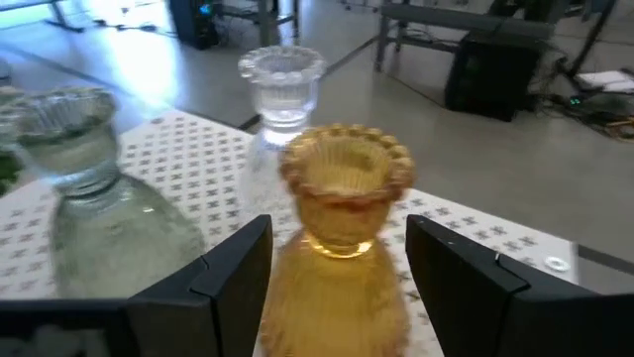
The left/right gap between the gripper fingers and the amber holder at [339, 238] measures 4 mm left.
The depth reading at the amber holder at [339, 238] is 92 mm.
